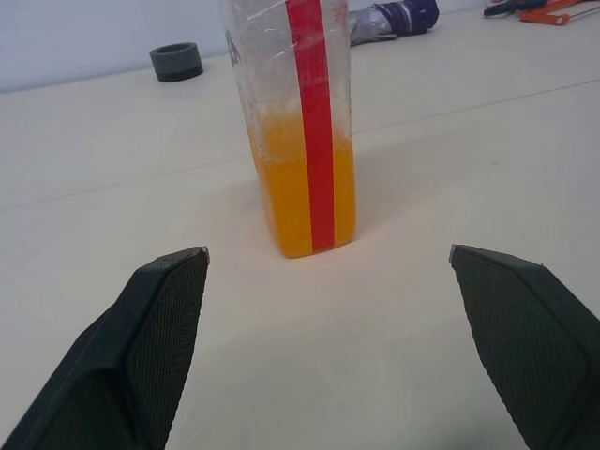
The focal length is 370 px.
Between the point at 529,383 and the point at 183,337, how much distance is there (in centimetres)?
7.1

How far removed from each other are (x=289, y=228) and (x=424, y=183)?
9.8 centimetres

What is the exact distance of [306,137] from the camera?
15.8 cm

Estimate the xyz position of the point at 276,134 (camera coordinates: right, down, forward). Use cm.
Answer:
(-1.1, -3.9, 15.7)

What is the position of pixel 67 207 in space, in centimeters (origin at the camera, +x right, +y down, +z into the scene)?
(-16.6, -1.3, 26.0)

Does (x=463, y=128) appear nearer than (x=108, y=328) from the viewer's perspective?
No

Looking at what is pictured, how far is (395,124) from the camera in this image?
0.995 feet

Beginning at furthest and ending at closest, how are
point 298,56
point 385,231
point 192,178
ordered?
point 192,178
point 385,231
point 298,56

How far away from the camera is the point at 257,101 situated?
6.01 inches

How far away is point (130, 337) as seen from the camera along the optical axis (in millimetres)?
61

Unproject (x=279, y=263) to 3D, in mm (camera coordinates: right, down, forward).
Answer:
(-11, 19, 188)

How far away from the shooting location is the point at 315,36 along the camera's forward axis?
13.8 centimetres

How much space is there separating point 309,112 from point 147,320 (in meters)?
0.11

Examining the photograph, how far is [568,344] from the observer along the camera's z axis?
0.06 meters

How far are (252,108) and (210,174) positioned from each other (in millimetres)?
125

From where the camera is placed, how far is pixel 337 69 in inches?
5.77

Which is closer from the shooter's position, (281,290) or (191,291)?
(191,291)

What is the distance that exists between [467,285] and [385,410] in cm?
5.3

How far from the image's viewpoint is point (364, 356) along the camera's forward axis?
0.454 feet

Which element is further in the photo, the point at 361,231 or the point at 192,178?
the point at 192,178

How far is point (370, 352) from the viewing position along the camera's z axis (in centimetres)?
13.9

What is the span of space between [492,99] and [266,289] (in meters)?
0.27

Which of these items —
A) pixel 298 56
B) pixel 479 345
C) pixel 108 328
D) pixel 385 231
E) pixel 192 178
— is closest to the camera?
pixel 108 328
